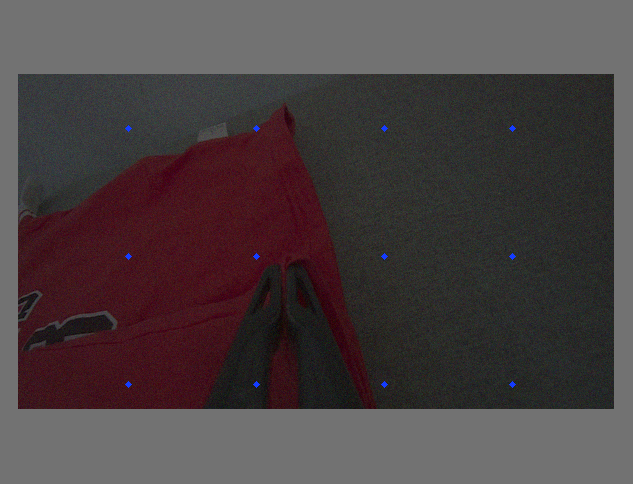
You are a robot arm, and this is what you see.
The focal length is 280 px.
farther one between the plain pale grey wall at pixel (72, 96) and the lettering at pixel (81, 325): The plain pale grey wall.
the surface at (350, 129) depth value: 212 millimeters.
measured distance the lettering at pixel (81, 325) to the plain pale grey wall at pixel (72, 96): 355 millimeters.
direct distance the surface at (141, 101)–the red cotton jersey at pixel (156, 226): 282 millimeters.
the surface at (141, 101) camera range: 376 millimeters.
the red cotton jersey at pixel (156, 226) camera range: 199 millimeters.
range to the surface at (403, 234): 155 millimeters.
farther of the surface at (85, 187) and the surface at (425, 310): The surface at (85, 187).
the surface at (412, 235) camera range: 154 millimeters.
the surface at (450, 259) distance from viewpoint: 143 millimeters.
